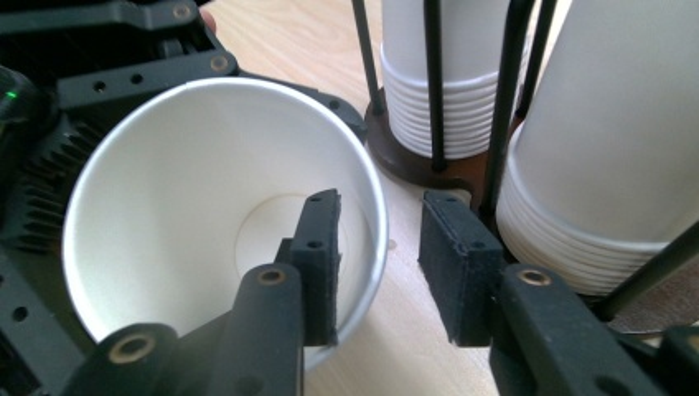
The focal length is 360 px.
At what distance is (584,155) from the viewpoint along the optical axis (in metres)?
0.107

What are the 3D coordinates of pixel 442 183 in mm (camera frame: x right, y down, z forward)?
(54, -8, 207)

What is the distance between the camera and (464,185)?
0.203 m

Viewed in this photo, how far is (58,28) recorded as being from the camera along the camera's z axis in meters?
0.094

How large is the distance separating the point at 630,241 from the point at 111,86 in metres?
0.163

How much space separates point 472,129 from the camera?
18.7 cm

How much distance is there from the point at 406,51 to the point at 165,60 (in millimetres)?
106

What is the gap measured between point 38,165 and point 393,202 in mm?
161

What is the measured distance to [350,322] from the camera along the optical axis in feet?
0.225

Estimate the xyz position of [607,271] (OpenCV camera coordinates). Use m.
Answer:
(0.095, 0.027, 0.131)

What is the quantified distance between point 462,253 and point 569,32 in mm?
75

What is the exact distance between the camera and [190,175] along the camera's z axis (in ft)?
0.368

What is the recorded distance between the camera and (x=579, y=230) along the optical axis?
0.402 ft

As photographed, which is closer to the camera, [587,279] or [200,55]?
[200,55]

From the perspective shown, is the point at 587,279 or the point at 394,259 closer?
the point at 587,279

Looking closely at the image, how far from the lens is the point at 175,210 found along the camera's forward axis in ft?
0.372

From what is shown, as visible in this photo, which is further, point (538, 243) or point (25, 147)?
point (538, 243)
